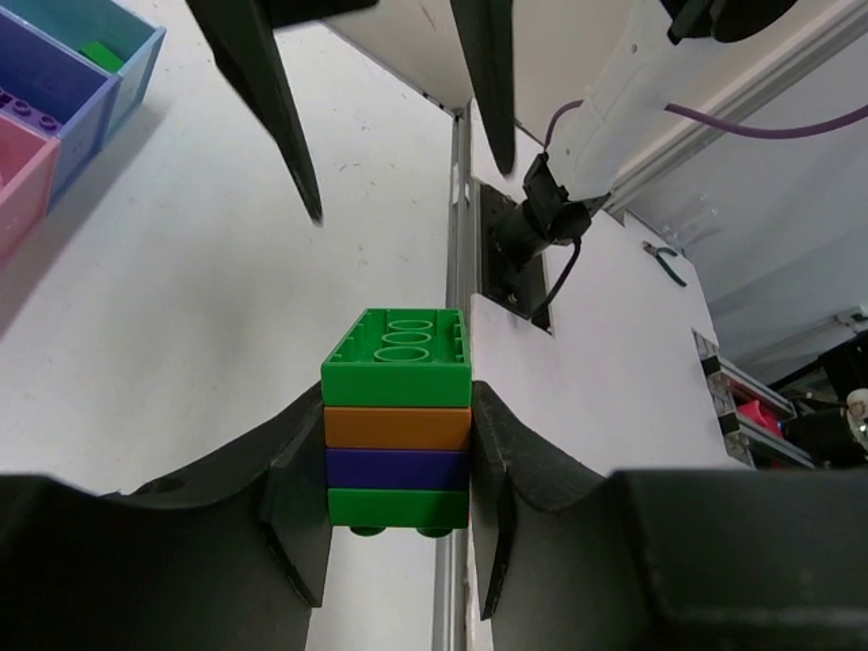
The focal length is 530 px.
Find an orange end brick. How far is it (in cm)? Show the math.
Position in the image: (375, 427)
Edge pixels: (325, 427), (469, 429)
Span in pixels = sqrt((469 - 325)^2 + (429 - 427)^2) = 144 px
True span ≈ 3.1 cm
Distance = focal length * true span / span in pixels = 530 * 3.1 / 144 = 11.4 cm
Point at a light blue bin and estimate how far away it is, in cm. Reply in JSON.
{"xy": [76, 23], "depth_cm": 39.5}
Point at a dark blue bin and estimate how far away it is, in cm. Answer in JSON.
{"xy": [68, 88], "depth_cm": 35.7}
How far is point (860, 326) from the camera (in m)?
2.237
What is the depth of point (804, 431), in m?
0.979
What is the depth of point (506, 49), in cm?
14.4
